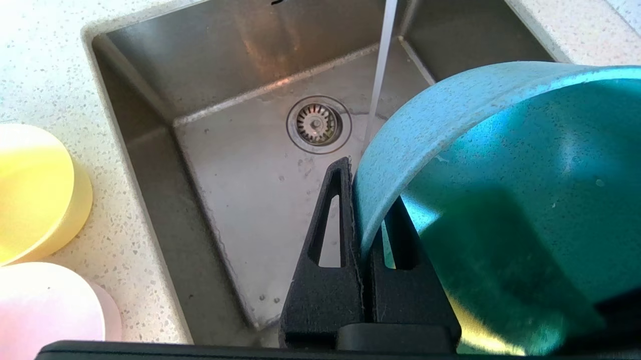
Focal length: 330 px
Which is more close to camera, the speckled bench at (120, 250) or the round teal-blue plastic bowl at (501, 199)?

round teal-blue plastic bowl

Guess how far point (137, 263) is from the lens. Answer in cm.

28.9

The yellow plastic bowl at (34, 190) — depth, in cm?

29.9

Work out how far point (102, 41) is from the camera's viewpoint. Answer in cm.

38.7

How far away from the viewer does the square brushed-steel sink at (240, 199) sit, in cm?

54.9

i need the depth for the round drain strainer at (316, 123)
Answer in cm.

61.2

